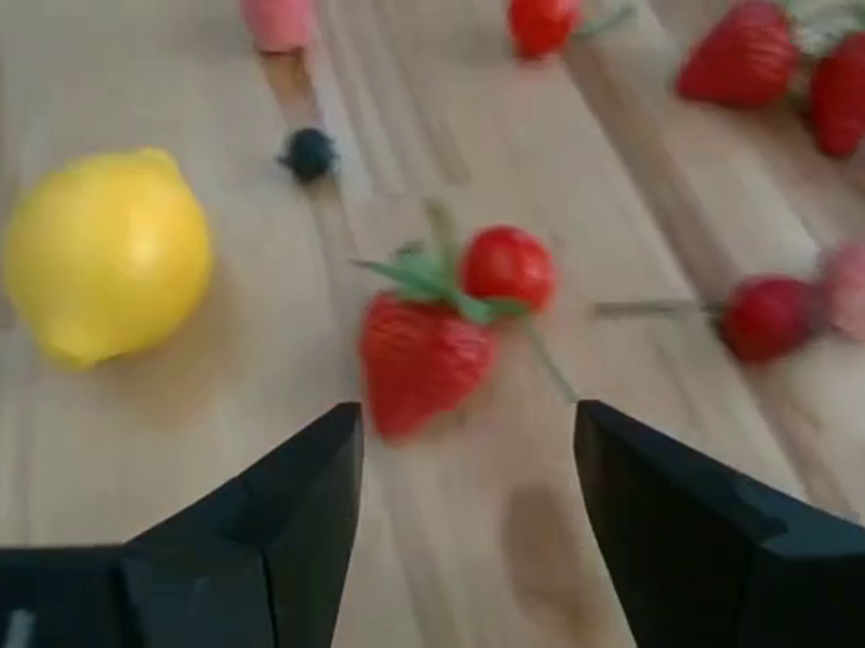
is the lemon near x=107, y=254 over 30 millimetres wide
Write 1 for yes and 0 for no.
1
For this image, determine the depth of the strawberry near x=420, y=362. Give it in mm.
Approx. 127 millimetres
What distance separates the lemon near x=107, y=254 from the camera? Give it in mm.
Approx. 124 millimetres
